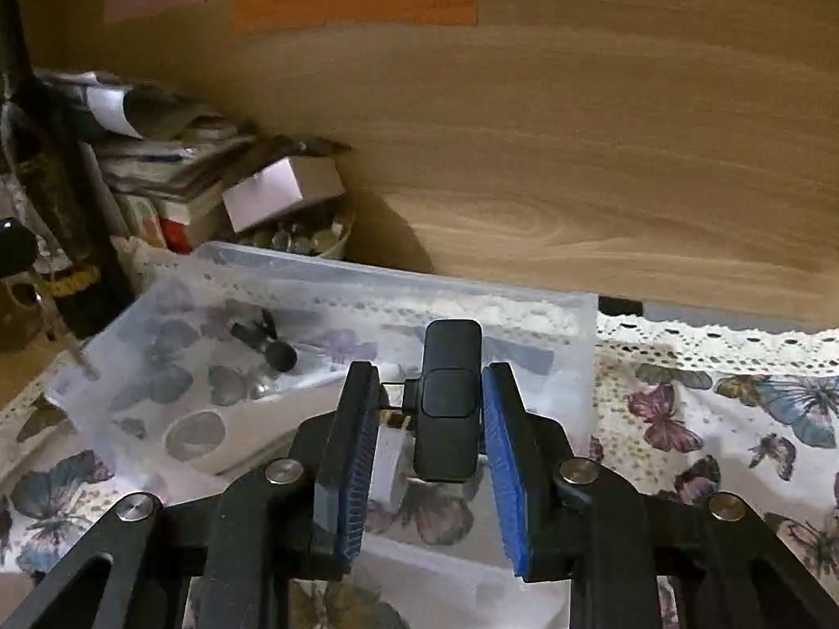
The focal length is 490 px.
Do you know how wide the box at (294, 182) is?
0.038 m.
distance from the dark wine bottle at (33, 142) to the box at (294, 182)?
0.208 m.
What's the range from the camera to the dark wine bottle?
0.266 m.
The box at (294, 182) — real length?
0.096 m.
